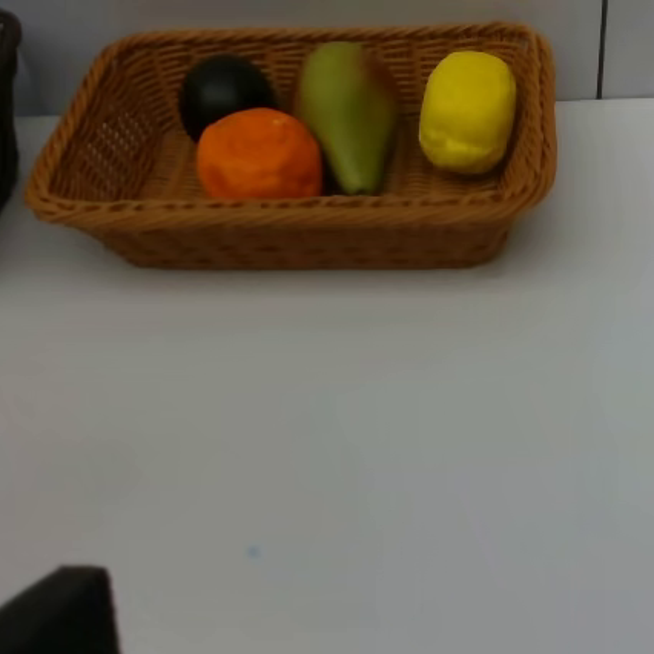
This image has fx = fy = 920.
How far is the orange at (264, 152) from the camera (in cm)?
53.5
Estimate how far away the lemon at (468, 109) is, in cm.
57.8
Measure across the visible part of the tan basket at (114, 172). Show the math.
Real span ≈ 29.2 cm
Edge pixels: (41, 156), (555, 143)
Span in pixels = √((555 − 41)² + (156 − 143)²) = 514 px
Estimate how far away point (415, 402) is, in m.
0.49
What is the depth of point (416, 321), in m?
0.53
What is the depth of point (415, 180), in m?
0.60
